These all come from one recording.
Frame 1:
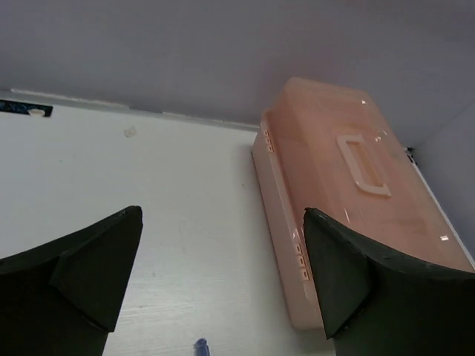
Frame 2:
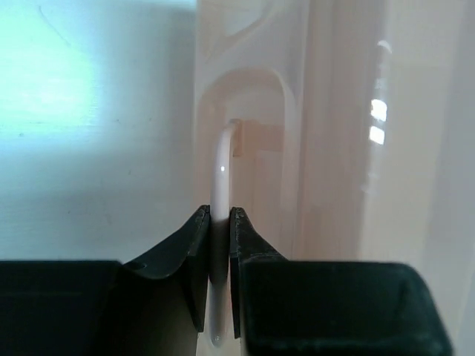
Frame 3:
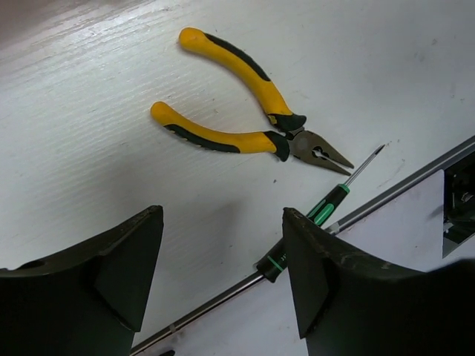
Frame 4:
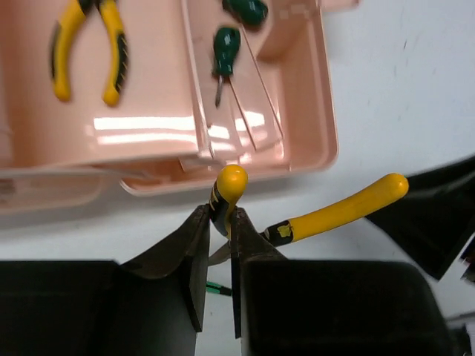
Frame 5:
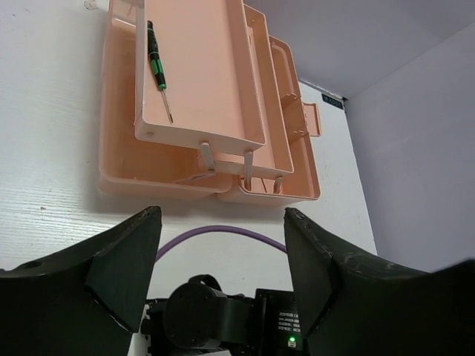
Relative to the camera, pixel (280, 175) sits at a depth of 515 millimeters.
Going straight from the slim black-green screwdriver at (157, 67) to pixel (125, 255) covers 332 millimeters.
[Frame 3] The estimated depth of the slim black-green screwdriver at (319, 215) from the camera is 234 millimeters.
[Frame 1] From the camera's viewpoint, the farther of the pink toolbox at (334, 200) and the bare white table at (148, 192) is the bare white table.
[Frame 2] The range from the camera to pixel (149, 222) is 361 millimeters.
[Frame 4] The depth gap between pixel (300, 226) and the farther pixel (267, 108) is 216 millimeters.
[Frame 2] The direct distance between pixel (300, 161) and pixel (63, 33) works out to 260 millimeters.
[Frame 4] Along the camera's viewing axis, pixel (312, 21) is 299 millimeters out.
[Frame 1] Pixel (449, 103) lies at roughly 781 millimeters from the camera.
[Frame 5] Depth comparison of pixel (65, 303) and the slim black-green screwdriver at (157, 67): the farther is the slim black-green screwdriver at (157, 67).
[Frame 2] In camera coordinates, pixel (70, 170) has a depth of 306 millimeters.
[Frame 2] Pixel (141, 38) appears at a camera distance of 319 millimeters.
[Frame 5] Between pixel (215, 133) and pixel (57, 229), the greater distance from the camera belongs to pixel (57, 229).
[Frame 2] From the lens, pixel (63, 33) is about 281 millimeters away.
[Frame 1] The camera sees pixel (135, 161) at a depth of 572 millimeters.
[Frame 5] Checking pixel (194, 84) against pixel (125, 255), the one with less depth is pixel (125, 255).
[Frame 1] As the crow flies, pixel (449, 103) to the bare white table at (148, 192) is 817 millimeters.
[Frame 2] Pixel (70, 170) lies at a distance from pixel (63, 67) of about 104 millimeters.
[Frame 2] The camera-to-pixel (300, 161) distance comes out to 216 millimeters.
